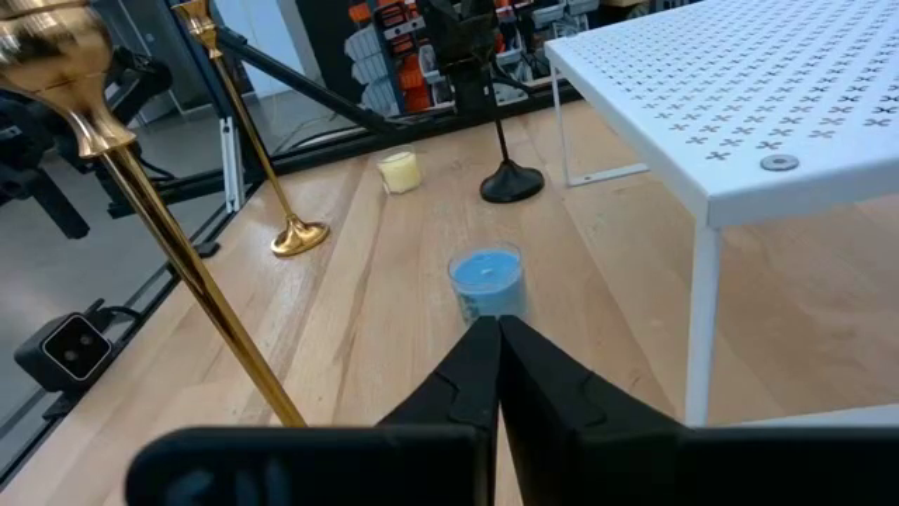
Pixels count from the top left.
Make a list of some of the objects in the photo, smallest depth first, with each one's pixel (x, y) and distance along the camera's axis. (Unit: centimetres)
1. gold candlestick: [56, 54], 12.6 cm
2. blue candle: [486, 281], 29.9 cm
3. black camera: [68, 354], 36.2 cm
4. black candlestick: [512, 183], 47.6 cm
5. gold candlestick: [299, 236], 49.7 cm
6. yellow candle: [399, 172], 54.5 cm
7. orange storage bin: [417, 99], 290.2 cm

